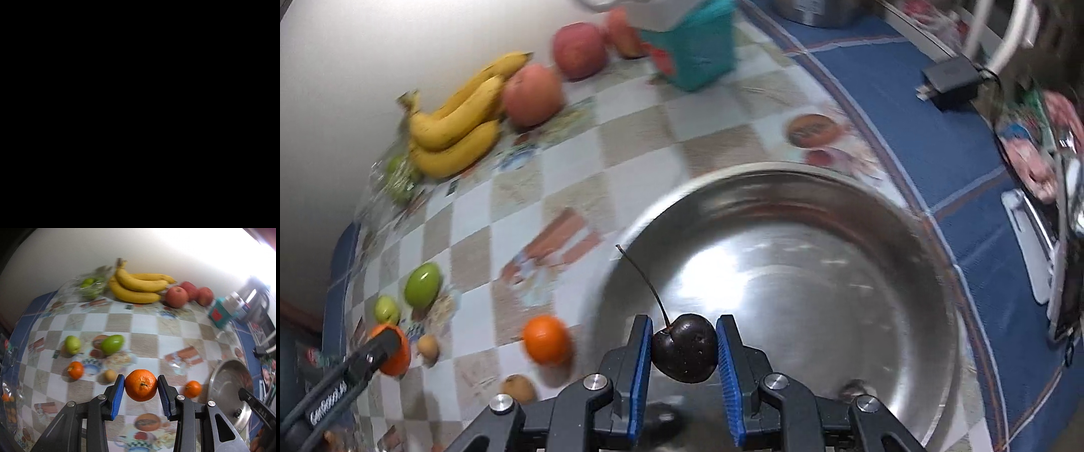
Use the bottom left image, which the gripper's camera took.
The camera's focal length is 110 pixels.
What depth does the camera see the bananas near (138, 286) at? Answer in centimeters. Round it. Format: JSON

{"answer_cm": 26}

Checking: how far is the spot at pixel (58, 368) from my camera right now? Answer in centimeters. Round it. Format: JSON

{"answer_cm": 20}

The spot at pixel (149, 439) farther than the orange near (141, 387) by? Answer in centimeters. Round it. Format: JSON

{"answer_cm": 5}

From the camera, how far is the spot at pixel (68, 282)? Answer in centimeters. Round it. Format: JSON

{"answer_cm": 29}

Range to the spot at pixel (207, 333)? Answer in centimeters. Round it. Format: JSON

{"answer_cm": 27}

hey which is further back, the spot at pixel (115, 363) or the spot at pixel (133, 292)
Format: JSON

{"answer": "spot at pixel (133, 292)"}

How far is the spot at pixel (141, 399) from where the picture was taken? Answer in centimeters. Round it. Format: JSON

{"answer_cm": 11}

